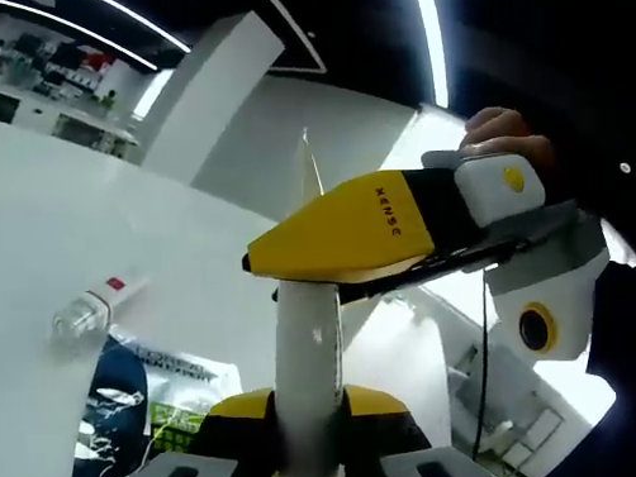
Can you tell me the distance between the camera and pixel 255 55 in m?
2.380

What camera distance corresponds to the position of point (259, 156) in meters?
3.047

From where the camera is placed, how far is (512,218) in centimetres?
6.8

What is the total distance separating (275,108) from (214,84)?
1.014m

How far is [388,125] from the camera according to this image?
8.589 feet

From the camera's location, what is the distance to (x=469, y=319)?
2070 mm

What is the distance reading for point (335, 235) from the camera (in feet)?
0.245

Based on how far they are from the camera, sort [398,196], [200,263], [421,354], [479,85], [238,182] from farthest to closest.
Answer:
[238,182]
[479,85]
[421,354]
[200,263]
[398,196]

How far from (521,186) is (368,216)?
0.174 ft

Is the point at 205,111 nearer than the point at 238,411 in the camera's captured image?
No

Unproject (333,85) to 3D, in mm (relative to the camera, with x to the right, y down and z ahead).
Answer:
(215, -1902, 2941)

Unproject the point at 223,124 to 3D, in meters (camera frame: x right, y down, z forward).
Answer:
(-1.002, -1.266, 2.625)

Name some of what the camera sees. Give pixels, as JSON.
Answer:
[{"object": "counter", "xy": [13, 238]}]

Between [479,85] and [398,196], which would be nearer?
[398,196]

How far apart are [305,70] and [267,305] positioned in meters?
3.561

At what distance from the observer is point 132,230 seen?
341 mm

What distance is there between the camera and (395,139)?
255.8 cm

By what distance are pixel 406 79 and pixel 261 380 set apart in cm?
314.4
